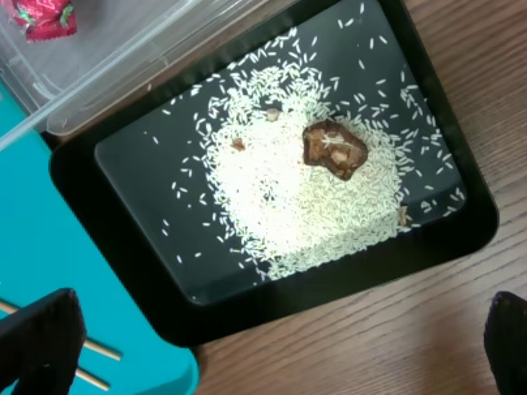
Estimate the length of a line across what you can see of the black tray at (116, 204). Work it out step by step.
Real size ≈ 19.6 cm
Opposite edges: (211, 55), (327, 300)
Size in pixels = √((327 − 211)² + (300 − 55)²) = 271 px
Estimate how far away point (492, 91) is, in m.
0.272
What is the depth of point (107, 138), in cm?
33.4
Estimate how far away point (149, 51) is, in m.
0.305
